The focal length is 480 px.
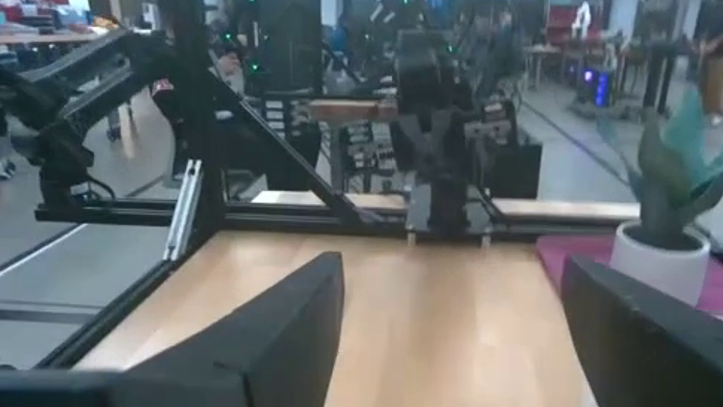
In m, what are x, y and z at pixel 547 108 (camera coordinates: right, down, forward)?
(1.688, -0.862, 4.240)

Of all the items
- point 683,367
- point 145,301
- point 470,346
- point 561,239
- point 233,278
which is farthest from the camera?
point 561,239

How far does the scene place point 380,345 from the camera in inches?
18.79

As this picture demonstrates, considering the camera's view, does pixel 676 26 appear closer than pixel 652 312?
No

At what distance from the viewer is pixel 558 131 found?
422.5 cm

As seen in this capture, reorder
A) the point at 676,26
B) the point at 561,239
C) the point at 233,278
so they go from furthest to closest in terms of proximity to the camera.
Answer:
1. the point at 676,26
2. the point at 561,239
3. the point at 233,278

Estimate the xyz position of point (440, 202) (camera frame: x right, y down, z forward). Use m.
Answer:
(0.116, -0.002, 0.695)

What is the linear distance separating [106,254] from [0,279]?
427 millimetres

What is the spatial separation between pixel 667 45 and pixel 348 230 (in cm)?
422.2

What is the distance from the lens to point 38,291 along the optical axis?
220.6 cm

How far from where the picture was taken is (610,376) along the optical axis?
84mm

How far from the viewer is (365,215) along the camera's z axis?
725 mm

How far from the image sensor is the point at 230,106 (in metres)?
0.699

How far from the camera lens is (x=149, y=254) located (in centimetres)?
67.4

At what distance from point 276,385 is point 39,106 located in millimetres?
720

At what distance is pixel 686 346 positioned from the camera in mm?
64

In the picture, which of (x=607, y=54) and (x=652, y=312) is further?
(x=607, y=54)

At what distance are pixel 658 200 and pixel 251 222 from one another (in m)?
0.545

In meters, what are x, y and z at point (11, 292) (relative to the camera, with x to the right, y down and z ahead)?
(-1.503, 0.387, 2.205)

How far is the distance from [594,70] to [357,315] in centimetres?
425.2

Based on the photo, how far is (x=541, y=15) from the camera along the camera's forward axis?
13.288 ft

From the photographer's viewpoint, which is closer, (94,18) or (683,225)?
(683,225)

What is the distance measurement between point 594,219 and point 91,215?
77.1 centimetres
